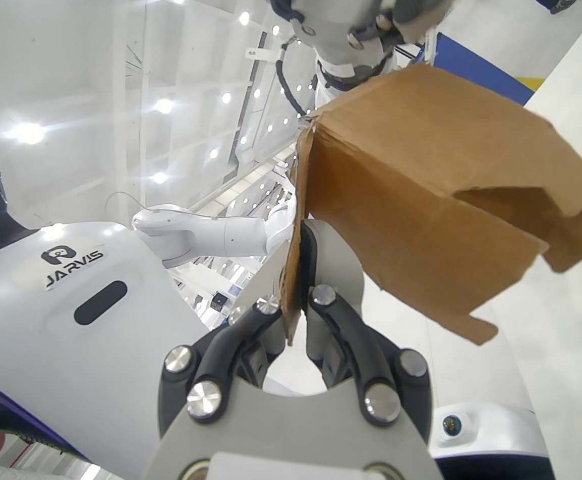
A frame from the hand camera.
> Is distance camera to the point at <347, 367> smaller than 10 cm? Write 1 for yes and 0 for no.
1
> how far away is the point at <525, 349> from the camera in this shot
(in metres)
About 0.253 m from the camera.
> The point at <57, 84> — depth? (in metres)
Looks like 2.791 m.
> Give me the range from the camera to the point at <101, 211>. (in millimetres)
Its depth is about 4104 mm.
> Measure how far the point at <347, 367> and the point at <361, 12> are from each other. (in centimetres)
Estimated: 18.4 cm.
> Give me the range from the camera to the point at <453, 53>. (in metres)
About 0.987 m.
